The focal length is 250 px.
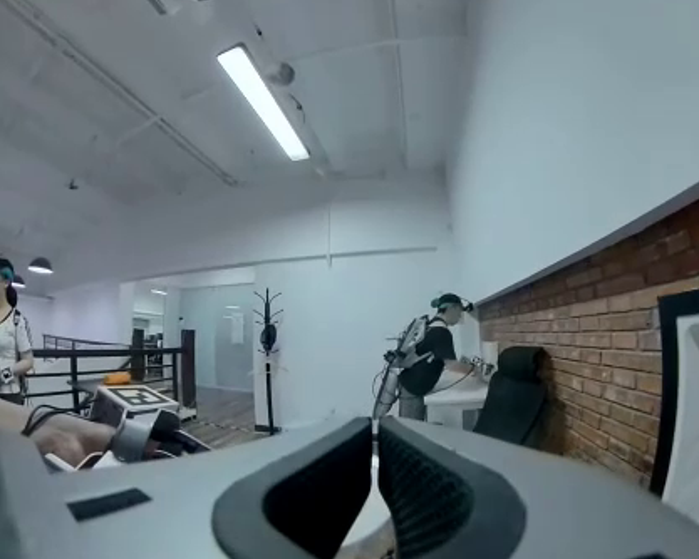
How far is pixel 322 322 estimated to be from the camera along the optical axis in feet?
9.334

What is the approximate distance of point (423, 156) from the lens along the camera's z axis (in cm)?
257.5

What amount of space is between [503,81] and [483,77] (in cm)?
29.5

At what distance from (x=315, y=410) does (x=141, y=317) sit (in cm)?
380.0

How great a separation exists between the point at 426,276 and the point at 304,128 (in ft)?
6.487

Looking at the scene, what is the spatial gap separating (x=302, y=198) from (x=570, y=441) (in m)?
3.365

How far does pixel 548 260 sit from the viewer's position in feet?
2.460

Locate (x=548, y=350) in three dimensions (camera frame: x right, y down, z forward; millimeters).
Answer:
(933, 328, 956)

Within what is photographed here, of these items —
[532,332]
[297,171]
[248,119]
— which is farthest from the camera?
[297,171]

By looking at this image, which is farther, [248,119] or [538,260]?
[248,119]

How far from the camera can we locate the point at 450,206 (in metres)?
2.658

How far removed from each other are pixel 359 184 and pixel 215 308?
2801 millimetres

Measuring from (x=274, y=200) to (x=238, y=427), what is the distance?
302.8 centimetres

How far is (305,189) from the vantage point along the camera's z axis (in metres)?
3.197

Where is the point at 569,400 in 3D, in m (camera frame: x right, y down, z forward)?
(0.892, 0.493, 0.750)

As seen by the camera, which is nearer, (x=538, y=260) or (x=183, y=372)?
(x=538, y=260)

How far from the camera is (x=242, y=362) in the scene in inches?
136.18

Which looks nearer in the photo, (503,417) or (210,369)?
(503,417)

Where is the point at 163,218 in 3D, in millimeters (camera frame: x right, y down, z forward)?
(-3117, -1046, 3790)

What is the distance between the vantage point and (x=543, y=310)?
1018mm

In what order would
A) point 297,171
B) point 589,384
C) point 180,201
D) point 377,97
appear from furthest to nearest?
point 180,201
point 297,171
point 377,97
point 589,384

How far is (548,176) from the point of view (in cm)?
68.7

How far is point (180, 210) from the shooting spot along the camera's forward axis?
3.706 metres
